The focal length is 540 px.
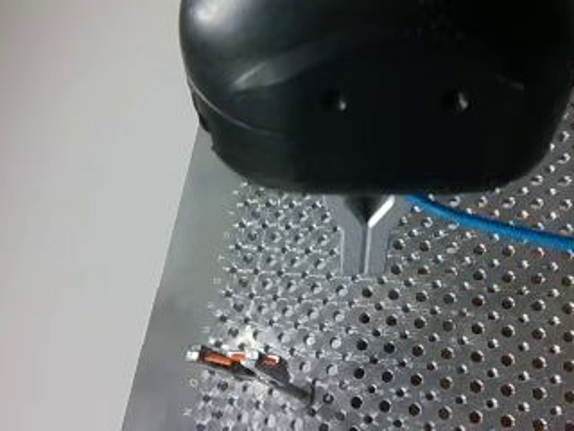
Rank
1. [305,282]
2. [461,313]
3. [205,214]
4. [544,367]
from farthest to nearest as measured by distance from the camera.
[205,214]
[305,282]
[461,313]
[544,367]

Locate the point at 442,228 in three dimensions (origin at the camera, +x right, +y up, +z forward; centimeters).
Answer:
(12.0, -1.0, 41.6)

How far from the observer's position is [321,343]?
401 millimetres

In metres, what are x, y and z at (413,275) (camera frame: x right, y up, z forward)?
(0.095, -0.045, 0.405)

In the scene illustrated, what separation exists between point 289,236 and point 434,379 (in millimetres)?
158

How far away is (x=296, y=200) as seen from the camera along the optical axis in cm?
45.9

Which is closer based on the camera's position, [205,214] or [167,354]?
[167,354]

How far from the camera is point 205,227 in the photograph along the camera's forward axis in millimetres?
468

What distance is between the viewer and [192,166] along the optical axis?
0.497m

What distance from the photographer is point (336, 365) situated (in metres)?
0.392

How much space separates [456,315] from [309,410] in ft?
0.410

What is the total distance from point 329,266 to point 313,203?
0.058 meters

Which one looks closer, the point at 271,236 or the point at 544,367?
the point at 544,367

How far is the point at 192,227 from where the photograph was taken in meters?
0.471

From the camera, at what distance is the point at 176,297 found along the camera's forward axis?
17.58 inches

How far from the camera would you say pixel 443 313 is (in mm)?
388

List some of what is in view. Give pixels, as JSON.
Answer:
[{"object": "small clip", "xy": [241, 361]}]

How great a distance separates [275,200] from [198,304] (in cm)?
10.6
